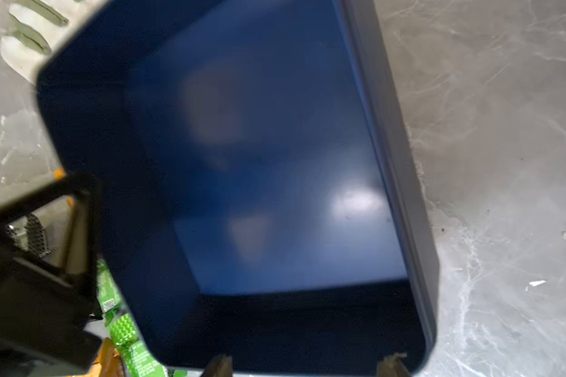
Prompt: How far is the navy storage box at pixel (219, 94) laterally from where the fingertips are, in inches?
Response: Probably 2.3 inches left.

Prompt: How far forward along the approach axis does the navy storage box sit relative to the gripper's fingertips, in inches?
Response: Estimated 6.7 inches.

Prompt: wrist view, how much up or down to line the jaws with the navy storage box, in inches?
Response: 2.0 inches up in the wrist view.

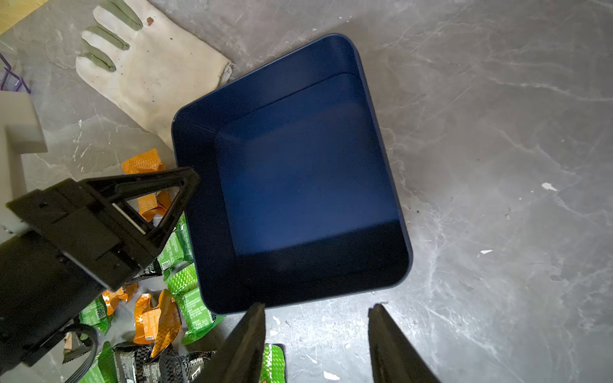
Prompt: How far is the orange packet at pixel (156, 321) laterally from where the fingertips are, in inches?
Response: Probably 7.6 inches left.

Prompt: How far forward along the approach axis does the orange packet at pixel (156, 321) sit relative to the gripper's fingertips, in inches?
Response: Estimated 4.2 inches.

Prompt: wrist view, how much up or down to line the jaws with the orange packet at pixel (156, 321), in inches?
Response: 6.5 inches down in the wrist view.

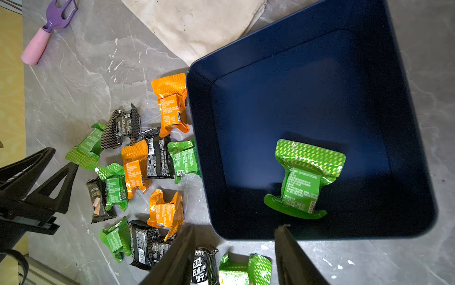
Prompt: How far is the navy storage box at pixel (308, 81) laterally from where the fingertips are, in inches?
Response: Probably 3.6 inches right.

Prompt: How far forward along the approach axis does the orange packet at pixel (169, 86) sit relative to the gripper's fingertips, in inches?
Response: Estimated 7.7 inches.

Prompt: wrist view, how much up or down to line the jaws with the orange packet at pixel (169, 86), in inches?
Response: 2.0 inches up in the wrist view.

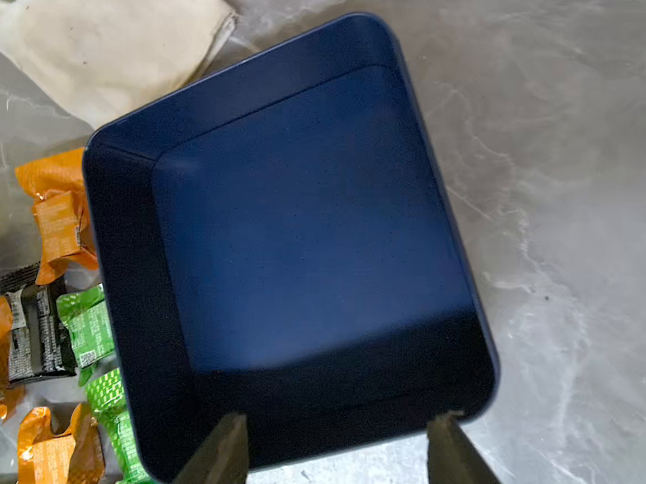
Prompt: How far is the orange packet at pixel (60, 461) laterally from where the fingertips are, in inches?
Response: Probably 7.1 inches left.

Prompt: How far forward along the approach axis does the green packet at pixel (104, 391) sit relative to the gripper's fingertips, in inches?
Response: Estimated 4.7 inches.

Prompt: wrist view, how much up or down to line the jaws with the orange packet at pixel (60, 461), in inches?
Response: 6.4 inches down in the wrist view.

